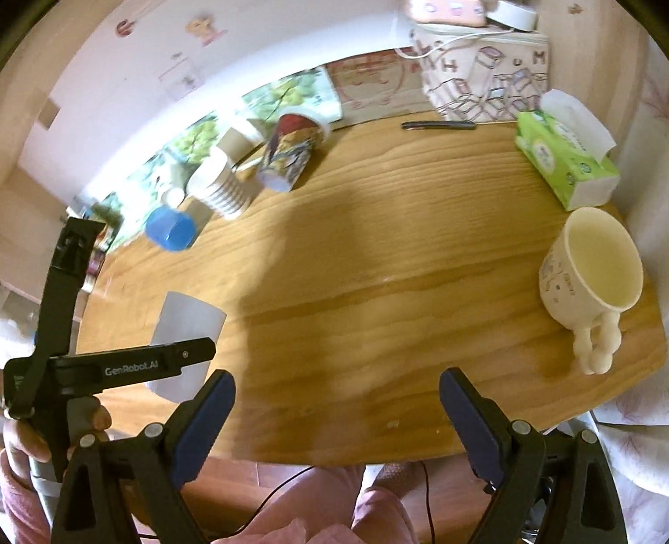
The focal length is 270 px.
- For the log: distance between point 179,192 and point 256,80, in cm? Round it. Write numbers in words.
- twenty-six centimetres
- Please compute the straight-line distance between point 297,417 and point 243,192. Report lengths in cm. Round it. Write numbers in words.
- thirty-one centimetres
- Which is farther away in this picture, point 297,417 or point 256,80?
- point 256,80
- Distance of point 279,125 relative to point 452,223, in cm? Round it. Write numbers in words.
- twenty-six centimetres
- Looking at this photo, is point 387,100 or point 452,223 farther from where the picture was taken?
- point 387,100
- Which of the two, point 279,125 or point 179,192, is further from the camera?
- point 179,192
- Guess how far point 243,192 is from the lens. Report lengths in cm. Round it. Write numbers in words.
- thirty-seven centimetres
